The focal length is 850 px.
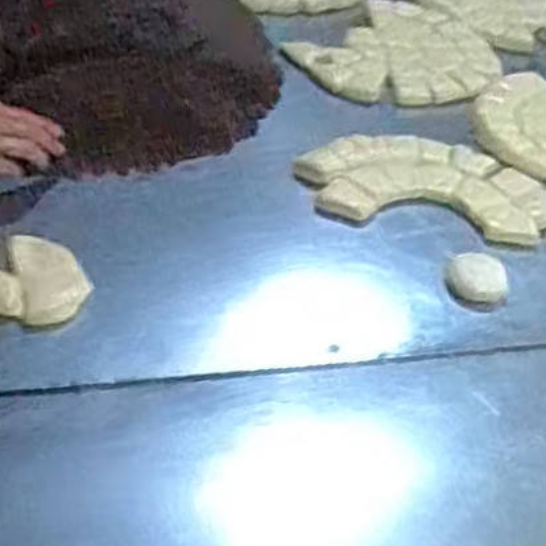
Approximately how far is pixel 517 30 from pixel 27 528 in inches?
42.61

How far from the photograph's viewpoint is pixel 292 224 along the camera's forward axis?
0.92m

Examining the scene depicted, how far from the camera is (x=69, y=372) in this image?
0.74m

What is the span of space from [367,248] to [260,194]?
14.2 centimetres

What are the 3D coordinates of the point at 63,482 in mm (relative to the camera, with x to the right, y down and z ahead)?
(-159, 159, 656)

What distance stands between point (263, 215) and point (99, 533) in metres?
0.41

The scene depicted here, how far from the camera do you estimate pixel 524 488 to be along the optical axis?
67.1 cm

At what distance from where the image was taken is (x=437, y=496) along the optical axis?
0.66 m

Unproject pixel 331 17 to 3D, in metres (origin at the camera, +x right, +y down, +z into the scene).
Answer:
(0.099, -0.428, 1.427)

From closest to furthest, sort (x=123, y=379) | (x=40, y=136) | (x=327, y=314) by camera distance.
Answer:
(x=123, y=379) < (x=327, y=314) < (x=40, y=136)

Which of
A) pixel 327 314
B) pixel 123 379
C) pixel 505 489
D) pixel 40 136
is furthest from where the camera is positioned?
pixel 40 136

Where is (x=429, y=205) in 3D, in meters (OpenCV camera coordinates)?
(0.174, -0.076, 0.945)

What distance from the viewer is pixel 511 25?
1.35 meters

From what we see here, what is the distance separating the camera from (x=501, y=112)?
1.10 m

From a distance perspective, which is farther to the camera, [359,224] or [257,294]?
[359,224]

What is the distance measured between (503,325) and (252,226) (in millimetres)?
283

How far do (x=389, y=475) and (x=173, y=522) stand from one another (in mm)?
172

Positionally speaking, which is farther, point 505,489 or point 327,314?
point 327,314

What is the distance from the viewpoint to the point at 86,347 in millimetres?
766

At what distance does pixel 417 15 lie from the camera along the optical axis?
1.36 metres

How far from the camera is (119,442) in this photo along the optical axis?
687 millimetres

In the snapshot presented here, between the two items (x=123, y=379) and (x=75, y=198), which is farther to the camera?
(x=75, y=198)

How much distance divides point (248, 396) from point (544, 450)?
25.2 cm
